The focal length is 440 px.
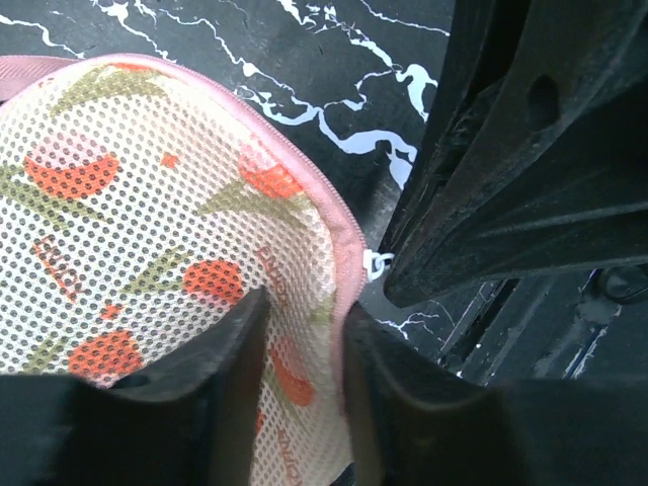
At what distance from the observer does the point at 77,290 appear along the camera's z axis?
141 millimetres

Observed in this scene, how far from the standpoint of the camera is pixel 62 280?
0.459ft

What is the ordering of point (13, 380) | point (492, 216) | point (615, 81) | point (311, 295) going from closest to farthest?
point (13, 380)
point (615, 81)
point (492, 216)
point (311, 295)

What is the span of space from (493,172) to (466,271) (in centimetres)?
4.5

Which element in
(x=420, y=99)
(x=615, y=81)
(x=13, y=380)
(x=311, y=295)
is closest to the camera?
(x=13, y=380)

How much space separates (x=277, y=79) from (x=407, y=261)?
149 mm

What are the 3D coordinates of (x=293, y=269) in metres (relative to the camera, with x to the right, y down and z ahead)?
(-0.009, 0.008, 0.133)

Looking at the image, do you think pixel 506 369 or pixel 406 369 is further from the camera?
pixel 506 369

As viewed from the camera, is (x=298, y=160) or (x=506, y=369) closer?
(x=298, y=160)

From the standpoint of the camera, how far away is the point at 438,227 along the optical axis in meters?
0.11

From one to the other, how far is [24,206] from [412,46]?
20.2cm

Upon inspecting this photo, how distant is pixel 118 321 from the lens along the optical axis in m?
0.14

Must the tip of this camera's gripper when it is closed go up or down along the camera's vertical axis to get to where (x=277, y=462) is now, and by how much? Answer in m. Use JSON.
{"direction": "down", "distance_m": 0.053}

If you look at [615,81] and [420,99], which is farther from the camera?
[420,99]

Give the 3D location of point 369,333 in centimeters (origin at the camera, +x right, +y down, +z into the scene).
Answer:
(1.0, 2.1, 10.2)

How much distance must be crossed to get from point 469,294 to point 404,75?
12.7cm

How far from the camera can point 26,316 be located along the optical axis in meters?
0.14

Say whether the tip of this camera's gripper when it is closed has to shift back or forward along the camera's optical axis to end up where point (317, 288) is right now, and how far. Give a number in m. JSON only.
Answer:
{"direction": "back", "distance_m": 0.024}

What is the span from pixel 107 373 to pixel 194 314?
0.04 metres

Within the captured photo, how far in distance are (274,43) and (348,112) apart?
0.172ft

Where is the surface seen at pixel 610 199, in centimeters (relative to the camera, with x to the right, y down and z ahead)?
(6.2, -0.9, 9.6)

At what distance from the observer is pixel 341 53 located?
23.3 cm

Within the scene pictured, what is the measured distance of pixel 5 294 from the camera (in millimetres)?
138

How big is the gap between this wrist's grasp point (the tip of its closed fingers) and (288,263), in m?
0.02

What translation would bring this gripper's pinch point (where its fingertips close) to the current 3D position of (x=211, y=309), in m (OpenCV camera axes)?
(-0.031, 0.002, -0.001)

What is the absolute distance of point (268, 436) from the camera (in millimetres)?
145

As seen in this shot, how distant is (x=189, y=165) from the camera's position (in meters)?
0.14
